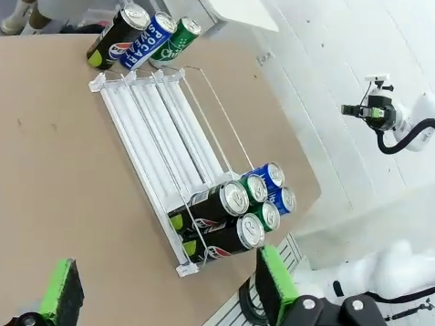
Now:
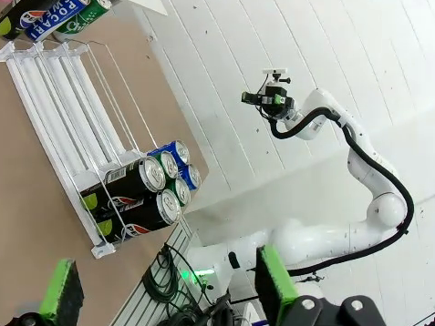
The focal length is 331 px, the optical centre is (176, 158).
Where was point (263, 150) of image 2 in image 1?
[384, 166]
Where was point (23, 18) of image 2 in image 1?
[111, 50]
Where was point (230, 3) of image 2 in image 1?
[342, 14]
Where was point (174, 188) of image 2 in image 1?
[261, 212]
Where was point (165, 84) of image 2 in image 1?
[274, 103]
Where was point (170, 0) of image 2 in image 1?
[283, 15]
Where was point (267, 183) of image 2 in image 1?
[388, 203]
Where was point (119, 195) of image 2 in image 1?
[202, 217]
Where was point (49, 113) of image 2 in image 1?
[143, 137]
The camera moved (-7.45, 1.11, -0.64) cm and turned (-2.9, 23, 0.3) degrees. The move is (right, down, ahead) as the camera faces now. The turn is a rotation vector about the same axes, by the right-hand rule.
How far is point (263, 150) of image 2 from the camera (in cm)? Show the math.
Match in image 1: (384, 166)
Lens distortion: too large to triangulate
Estimated depth ≈ 204.1 cm
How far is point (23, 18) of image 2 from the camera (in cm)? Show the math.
Match in image 1: (111, 50)
Lens distortion: too large to triangulate
Estimated depth ≈ 46.9 cm
